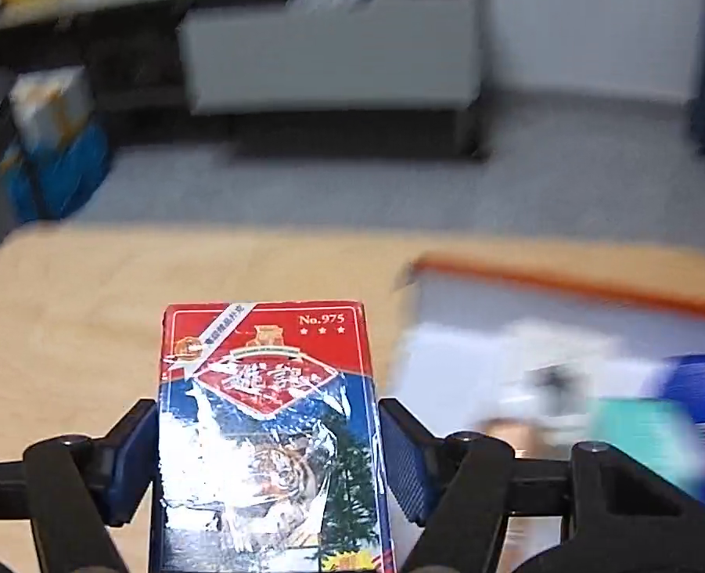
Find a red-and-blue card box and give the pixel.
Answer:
[267,433]

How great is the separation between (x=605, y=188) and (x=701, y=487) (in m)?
1.195

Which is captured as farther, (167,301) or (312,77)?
(312,77)

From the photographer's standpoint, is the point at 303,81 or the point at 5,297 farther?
the point at 303,81

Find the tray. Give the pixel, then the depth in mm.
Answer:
[603, 292], 298 mm

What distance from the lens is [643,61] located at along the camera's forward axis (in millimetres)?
1515

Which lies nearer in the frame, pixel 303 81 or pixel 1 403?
pixel 1 403

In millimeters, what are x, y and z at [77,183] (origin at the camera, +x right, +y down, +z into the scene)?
(-631, -239, 1229)

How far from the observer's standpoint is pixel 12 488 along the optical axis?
0.242ft

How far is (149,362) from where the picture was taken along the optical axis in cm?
32.6

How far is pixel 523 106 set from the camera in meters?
1.655

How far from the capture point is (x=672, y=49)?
1.469m

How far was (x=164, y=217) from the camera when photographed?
1.198 meters

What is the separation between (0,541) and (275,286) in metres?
0.232

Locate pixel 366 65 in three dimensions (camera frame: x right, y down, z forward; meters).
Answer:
(0.038, -0.452, 1.144)

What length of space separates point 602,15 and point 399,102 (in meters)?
0.783

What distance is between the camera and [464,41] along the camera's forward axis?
1104mm

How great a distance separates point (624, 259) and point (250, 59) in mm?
958

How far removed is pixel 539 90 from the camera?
1.622 meters
